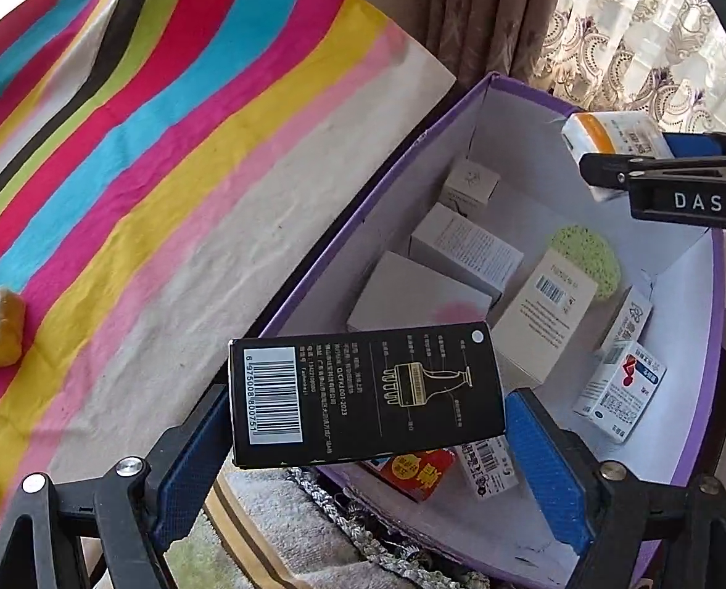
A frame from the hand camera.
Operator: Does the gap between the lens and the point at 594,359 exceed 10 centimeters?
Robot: yes
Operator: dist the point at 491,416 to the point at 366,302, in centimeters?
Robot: 16.5
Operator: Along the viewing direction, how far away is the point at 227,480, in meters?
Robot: 0.148
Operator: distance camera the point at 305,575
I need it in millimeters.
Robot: 108
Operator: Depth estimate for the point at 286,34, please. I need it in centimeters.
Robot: 28.1
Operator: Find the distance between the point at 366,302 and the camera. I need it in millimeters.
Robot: 264
